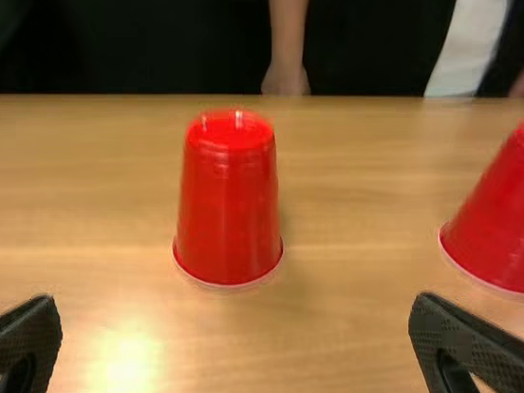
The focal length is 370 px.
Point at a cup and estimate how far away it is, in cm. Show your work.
Position in the image: (227, 245)
Opposite edges: (227, 110), (227, 286)
Span in the image = 286 − 110 = 176 px
Physical span ≈ 13.1 cm
Distance from the camera = focal length × physical span ÷ span in the image = 370 × 13.1 ÷ 176 = 27.5 cm
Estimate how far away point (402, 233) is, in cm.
33.7
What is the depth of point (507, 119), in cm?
55.5
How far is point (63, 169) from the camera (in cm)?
41.2
